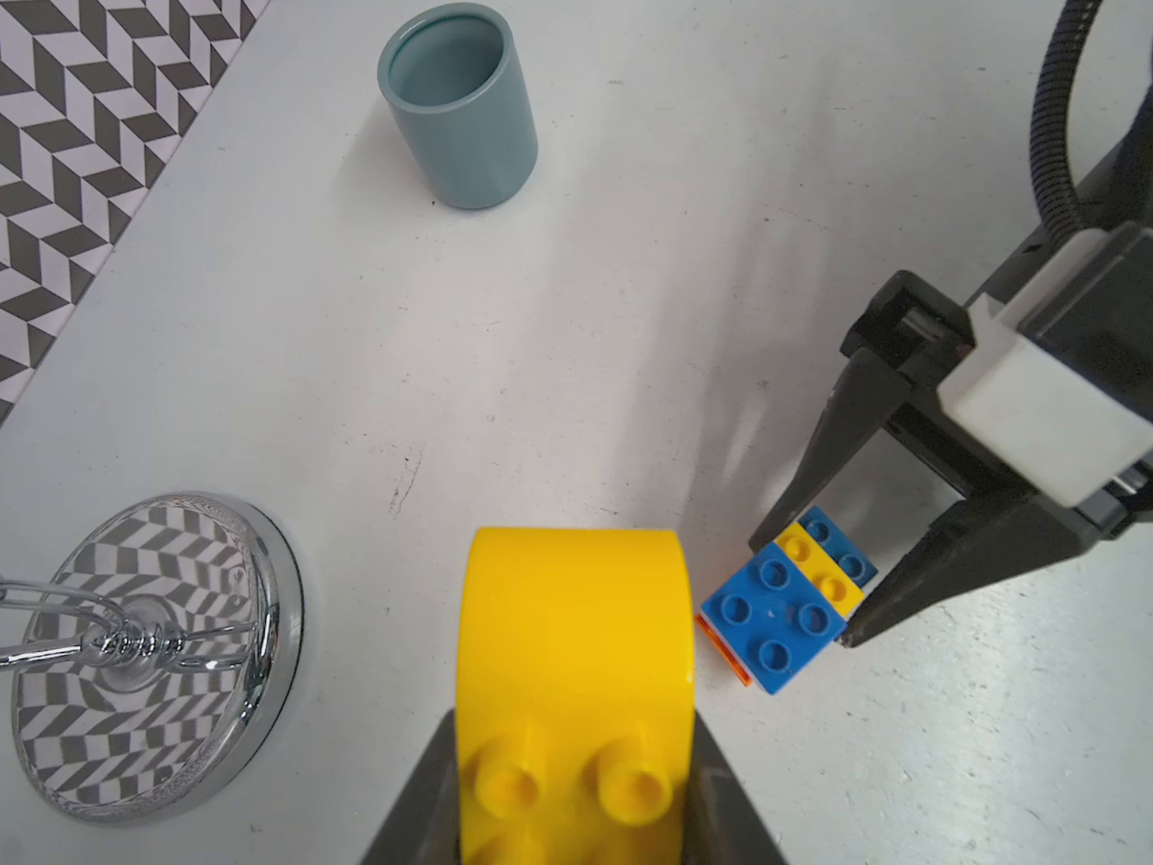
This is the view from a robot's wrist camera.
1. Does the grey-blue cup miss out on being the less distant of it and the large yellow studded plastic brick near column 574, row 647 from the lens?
Yes.
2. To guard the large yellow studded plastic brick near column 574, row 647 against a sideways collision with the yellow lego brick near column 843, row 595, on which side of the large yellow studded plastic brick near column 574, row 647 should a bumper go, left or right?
Right.
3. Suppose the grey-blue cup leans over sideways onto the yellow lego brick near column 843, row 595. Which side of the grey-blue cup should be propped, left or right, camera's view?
Right.
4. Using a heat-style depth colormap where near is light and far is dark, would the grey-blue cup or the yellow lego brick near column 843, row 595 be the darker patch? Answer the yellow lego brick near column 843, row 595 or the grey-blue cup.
The grey-blue cup.
